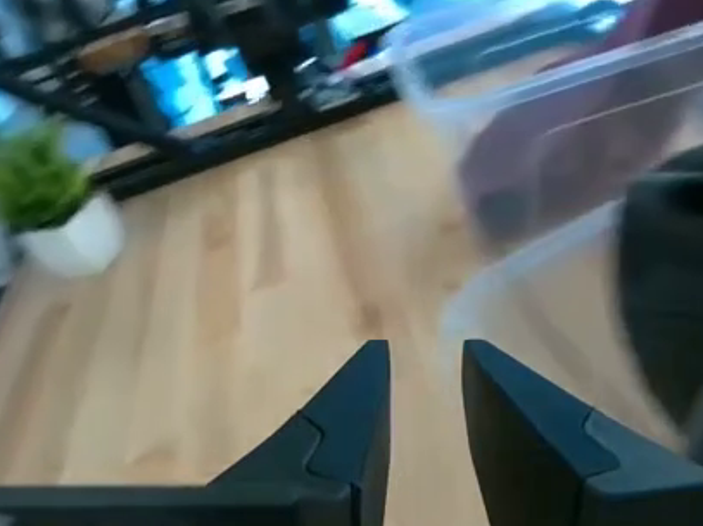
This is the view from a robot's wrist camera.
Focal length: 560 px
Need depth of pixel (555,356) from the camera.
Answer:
Pixel (555,356) sits about 34.4 cm away.
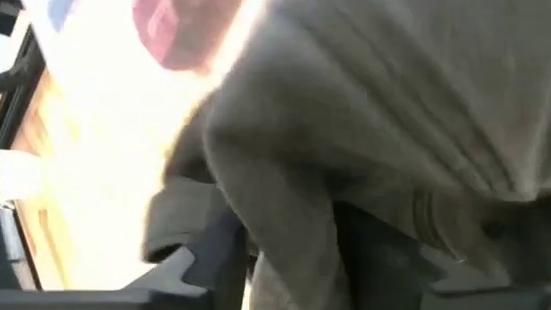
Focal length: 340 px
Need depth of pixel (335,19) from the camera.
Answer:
Pixel (335,19) sits about 8.5 cm away.
